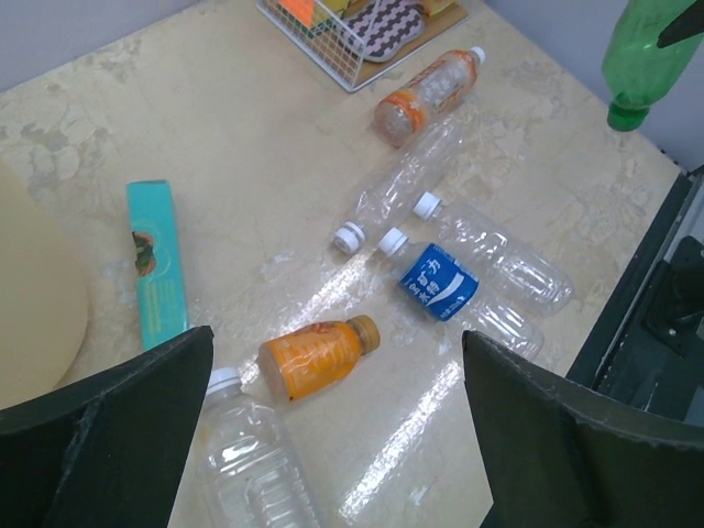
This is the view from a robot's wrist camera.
Prompt: The green bottle located at (641, 70) sideways from the fingers: how far? (in inches) Positive means right.
Response: 8.9

Prompt: How far away from the viewer does the orange-labelled bottle located at (311, 358) sit? (in inches)
Response: 15.6

Prompt: Would you say the orange-labelled bottle located at (311, 358) is left or right of the gripper?
Response: left

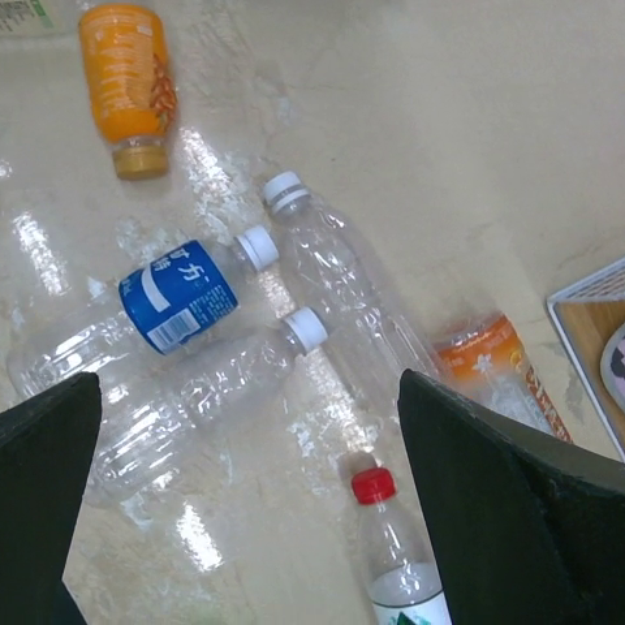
Prompt: The orange bottle located at (123, 38) sideways from the fingers: how far? (in inches) Count right as positive.
Response: -3.6

Prompt: How far away from the viewer does the orange bottle located at (123, 38) sit? (in inches)
Response: 14.1

Prompt: Would you say the red cap is left or right of the gripper?
Response: right

